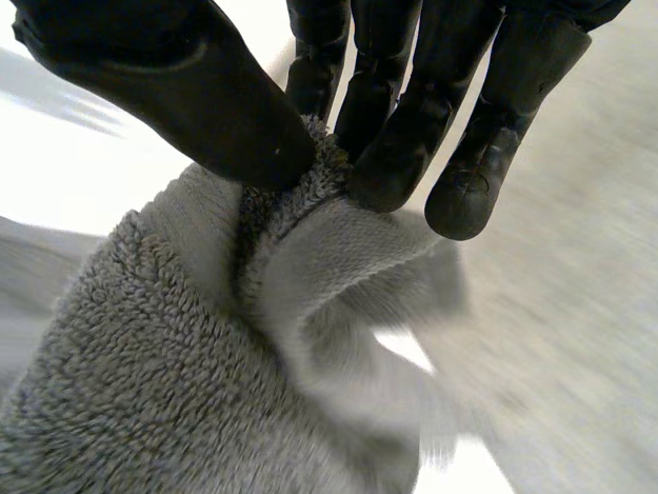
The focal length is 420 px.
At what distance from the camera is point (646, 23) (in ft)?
1.76

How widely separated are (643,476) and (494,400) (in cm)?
17.6

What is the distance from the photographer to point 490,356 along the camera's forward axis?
0.60 metres

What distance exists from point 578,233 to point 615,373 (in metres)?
0.18

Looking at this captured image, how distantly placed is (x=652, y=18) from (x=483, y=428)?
0.59m

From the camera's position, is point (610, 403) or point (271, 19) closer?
point (610, 403)

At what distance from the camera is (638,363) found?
0.50 metres

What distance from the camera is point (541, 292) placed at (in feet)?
1.88

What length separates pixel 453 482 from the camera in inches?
18.51

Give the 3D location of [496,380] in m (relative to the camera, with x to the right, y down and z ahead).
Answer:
(0.238, 0.190, 0.591)

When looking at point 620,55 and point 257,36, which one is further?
point 257,36

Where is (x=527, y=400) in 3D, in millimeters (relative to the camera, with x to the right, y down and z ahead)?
(271, 209, 564)

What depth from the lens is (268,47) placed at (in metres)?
0.86

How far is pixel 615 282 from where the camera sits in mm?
525

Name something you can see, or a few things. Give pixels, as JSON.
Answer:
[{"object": "towel", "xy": [195, 362]}]

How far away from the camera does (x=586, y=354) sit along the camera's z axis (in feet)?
1.75

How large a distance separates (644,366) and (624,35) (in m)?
0.43
